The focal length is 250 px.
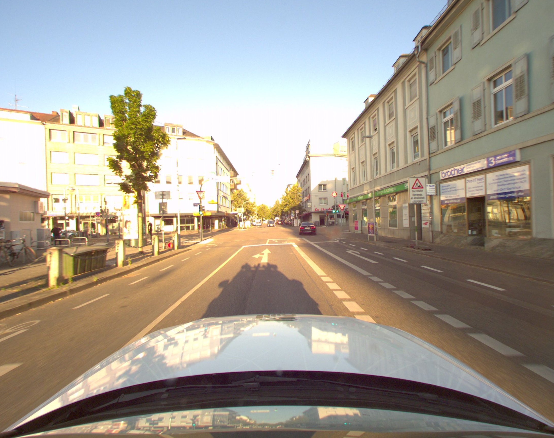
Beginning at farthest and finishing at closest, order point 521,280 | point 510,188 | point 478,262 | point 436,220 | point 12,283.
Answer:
point 436,220
point 510,188
point 478,262
point 12,283
point 521,280

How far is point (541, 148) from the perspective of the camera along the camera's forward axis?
27.7 feet

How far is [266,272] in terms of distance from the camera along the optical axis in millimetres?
7300

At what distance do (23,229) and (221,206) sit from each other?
37063mm

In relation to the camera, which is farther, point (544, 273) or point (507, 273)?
point (507, 273)

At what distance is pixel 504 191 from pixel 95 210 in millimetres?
46768

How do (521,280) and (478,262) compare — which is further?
(478,262)

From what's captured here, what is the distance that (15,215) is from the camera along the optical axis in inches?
562

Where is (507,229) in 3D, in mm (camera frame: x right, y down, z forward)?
(9476, 422, 10365)

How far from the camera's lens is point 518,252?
30.4 ft

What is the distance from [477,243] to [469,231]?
0.64 m

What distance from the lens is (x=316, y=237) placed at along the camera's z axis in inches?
838

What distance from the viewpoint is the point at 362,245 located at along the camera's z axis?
14803 mm

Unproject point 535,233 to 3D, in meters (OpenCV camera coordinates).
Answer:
(8.92, 0.50, 8.73)

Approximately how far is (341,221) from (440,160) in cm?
4034

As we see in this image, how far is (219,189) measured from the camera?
164 feet

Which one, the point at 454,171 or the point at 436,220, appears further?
the point at 436,220

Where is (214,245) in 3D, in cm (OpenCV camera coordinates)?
(-425, 179, 1676)

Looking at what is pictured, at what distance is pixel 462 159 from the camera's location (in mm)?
11851

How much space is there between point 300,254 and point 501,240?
791cm

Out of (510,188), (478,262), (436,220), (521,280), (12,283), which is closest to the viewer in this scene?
(521,280)

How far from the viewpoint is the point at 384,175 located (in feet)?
65.3

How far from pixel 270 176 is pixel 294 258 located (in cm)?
1525
